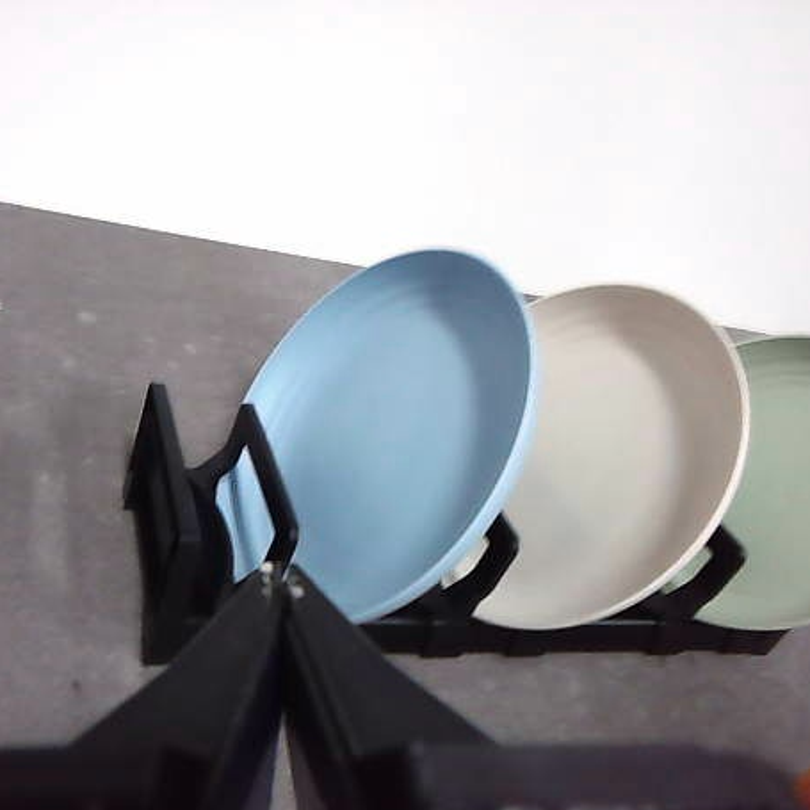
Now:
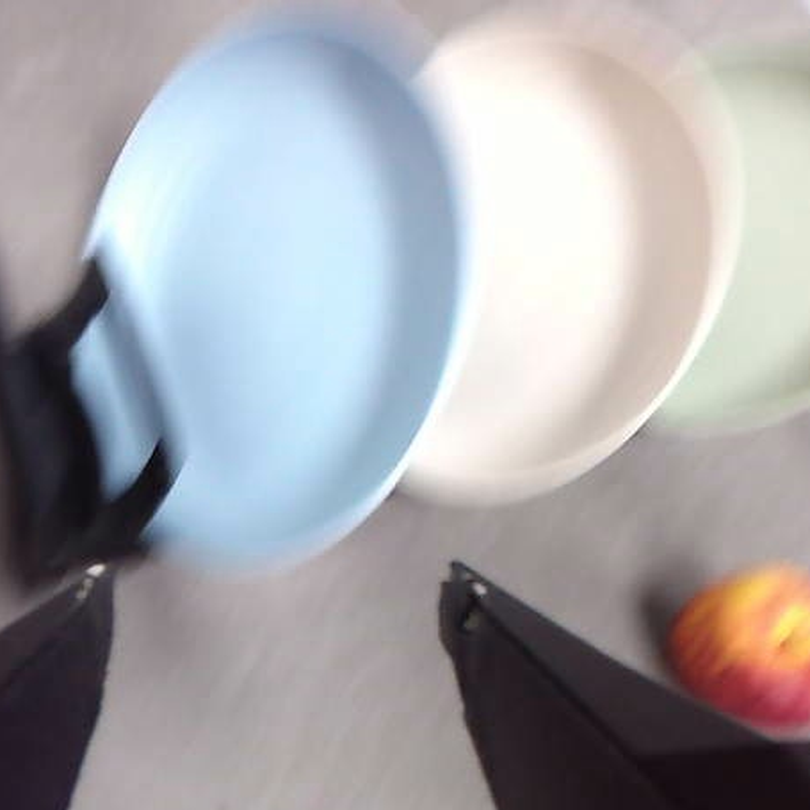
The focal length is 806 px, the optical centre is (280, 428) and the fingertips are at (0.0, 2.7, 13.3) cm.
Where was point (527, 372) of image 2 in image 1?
[586, 541]
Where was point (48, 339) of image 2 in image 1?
[199, 474]
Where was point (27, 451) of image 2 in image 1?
[184, 528]
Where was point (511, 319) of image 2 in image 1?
[573, 495]
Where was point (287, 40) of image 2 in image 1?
[406, 269]
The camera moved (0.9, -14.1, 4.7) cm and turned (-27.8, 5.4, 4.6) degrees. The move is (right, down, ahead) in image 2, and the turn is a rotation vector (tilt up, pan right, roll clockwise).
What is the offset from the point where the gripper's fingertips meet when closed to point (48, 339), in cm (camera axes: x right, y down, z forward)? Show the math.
Match in image 1: (199, 474)
Lens distortion: small
Without the rotation = (199, 474) rotated by (27.8, -5.4, -4.6) degrees = (95, 69)
Disparity in y = 69 - 339 = -270 px
Pixels from centre = 69 - 428 = -359 px
Depth = (focal length * move down - pixels from centre * move ahead) / disparity = (806 * (-14.1) - (-359) * 4.7) / (-270) = (-11364.6 - (-1687.3)) / (-270) = -9677.3 / (-270) = 35.8 cm
Right of the camera = (x - centre x) * depth / focal length = (48 - 280) * 35.8 / 806 = -10.3 cm
Down from the camera = (y - centre y) * depth / focal length = (339 - 428) * 35.8 / 806 = -4.0 cm
Offset = (right, down, depth) - fingertips = (-10.3, -4.0, 35.8) - (0.0, 2.7, 13.3) = (-10.3, -6.7, 22.5) cm
Between the fingers? no
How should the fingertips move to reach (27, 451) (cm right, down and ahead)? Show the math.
Match in image 1: (184, 528)
Lens distortion: small
Without the rotation = (184, 528) rotated by (27.8, -5.4, -4.6) degrees = (89, 133)
Disparity in y = 133 - 451 = -318 px
Pixels from centre = 133 - 428 = -295 px
Depth = (focal length * move down - pixels from centre * move ahead) / disparity = (806 * (-14.1) - (-295) * 4.7) / (-318) = (-11364.6 - (-1386.5)) / (-318) = -9978.1 / (-318) = 31.4 cm
Right of the camera = (x - centre x) * depth / focal length = (27 - 280) * 31.4 / 806 = -9.9 cm
Down from the camera = (y - centre y) * depth / focal length = (451 - 428) * 31.4 / 806 = 0.9 cm
Offset = (right, down, depth) - fingertips = (-9.9, 0.9, 31.4) - (0.0, 2.7, 13.3) = (-9.9, -1.8, 18.1) cm
Between the fingers? no
